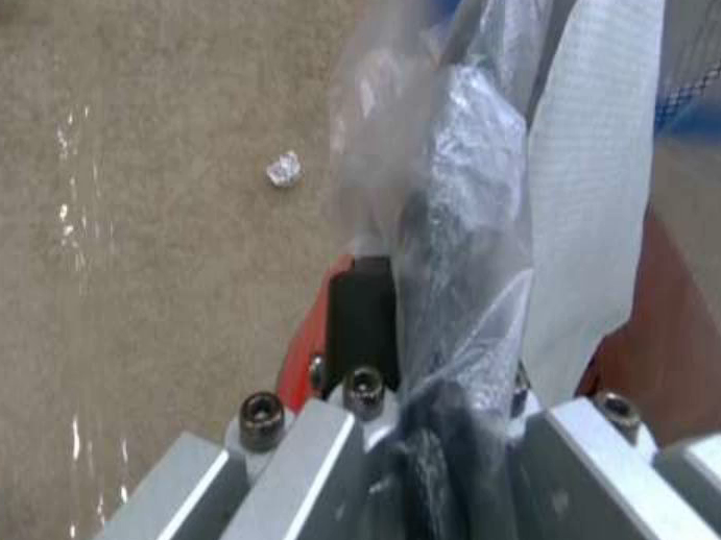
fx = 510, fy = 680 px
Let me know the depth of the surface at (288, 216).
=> Around 50.7 cm
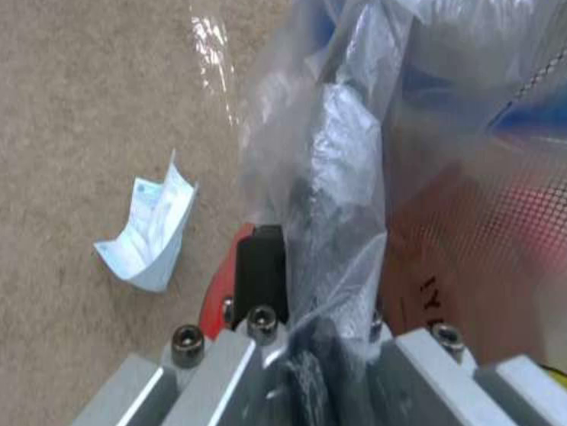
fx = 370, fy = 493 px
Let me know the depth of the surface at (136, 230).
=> Around 39.7 cm
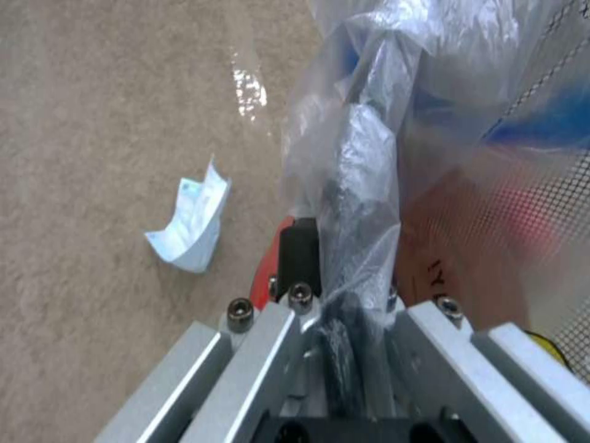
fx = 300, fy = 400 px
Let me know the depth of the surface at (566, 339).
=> Around 18.5 cm
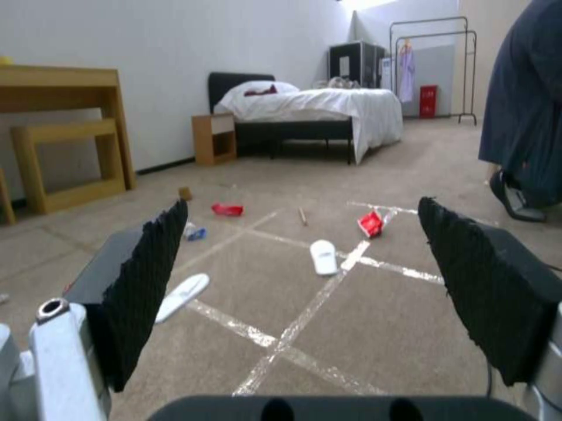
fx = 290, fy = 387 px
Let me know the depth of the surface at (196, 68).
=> Around 357.4 cm
